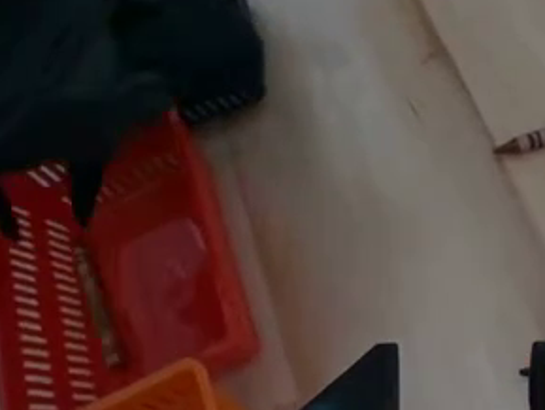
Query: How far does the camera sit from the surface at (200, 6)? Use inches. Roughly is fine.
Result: It's 11 in away.
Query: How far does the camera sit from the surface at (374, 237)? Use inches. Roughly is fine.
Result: The depth is 12 in.
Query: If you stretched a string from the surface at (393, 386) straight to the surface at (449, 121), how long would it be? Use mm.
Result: Around 264 mm.
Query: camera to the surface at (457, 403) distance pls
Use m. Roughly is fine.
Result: That's 0.26 m.
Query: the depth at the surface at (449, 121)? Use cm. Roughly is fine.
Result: Around 33 cm.
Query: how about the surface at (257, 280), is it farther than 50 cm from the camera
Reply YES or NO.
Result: NO
